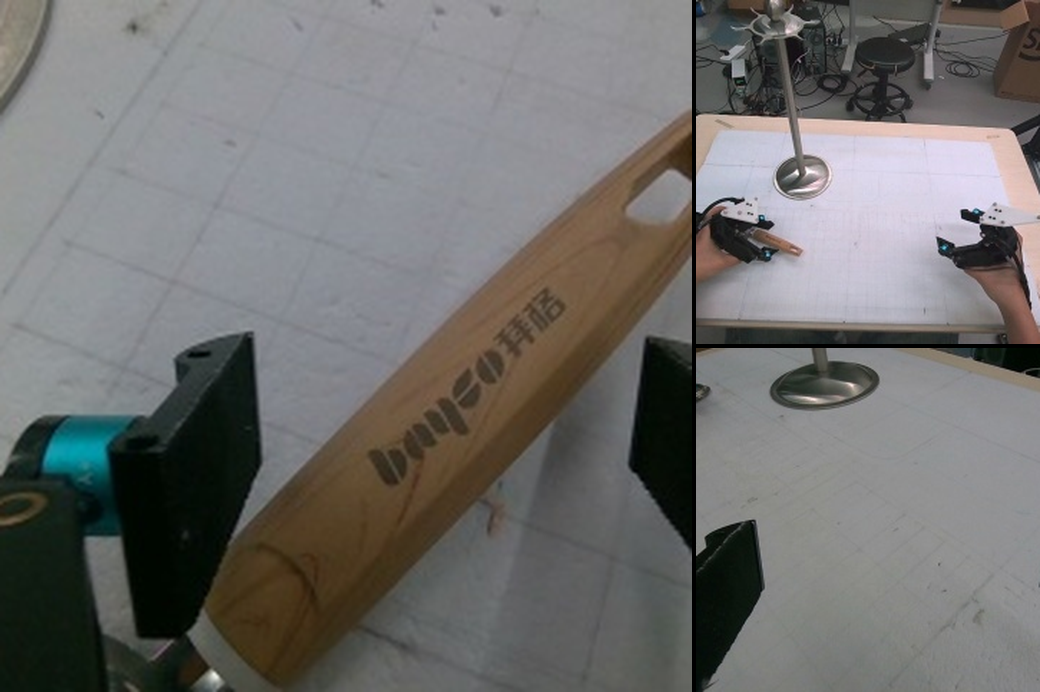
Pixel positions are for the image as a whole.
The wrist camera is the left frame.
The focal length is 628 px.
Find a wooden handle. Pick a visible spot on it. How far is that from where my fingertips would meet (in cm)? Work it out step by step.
Where the fingertips would meet: at (440, 387), depth: about 11.4 cm
Wooden handle: at (483, 396), depth: about 9.7 cm
Ahead = object depth - fingertip depth = 9.7 - 11.4 = -1.7 cm
Right of the fingertips: about 0.5 cm
Down from the fingertips: about 0.0 cm
Distance = sqrt(ahead^2 + right^2 + down^2) = sqrt((-1.7)^2 + 0.5^2 + 0.0^2) = 1.8 cm
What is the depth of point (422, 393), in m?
0.097
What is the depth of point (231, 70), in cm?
14.9
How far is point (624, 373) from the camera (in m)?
0.122
